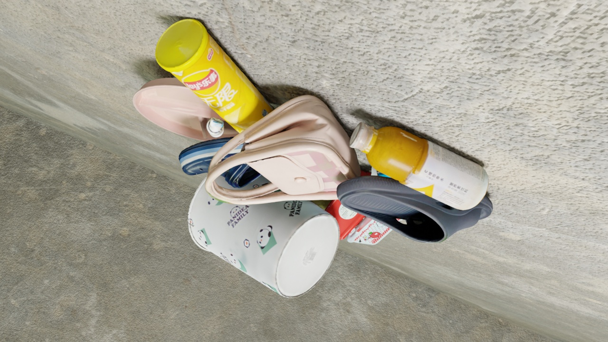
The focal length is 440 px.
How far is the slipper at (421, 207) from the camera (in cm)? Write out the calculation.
Edges: (337, 188), (488, 216)
Real span across the view ≈ 23.5 cm
Apparent span = √((488 − 337)² + (216 − 188)²) = 154 px
Depth = focal length × real span ÷ apparent span = 440 × 23.5 ÷ 154 = 67.1 cm
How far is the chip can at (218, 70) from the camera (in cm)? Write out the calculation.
Edges: (168, 28), (250, 126)
Real span across the view ≈ 17.9 cm
Apparent span = √((250 − 168)² + (126 − 28)²) = 128 px
Depth = focal length × real span ÷ apparent span = 440 × 17.9 ÷ 128 = 61.5 cm
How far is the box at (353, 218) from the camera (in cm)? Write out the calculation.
Edges: (371, 167), (371, 244)
Real span across the view ≈ 16.2 cm
Apparent span = 244 − 167 = 77 px
Depth = focal length × real span ÷ apparent span = 440 × 16.2 ÷ 77 = 92.6 cm
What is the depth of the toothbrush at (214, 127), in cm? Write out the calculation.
Edges: (214, 117), (214, 138)
Real span across the view ≈ 3.2 cm
Apparent span = 138 − 117 = 21 px
Depth = focal length × real span ÷ apparent span = 440 × 3.2 ÷ 21 = 67.0 cm
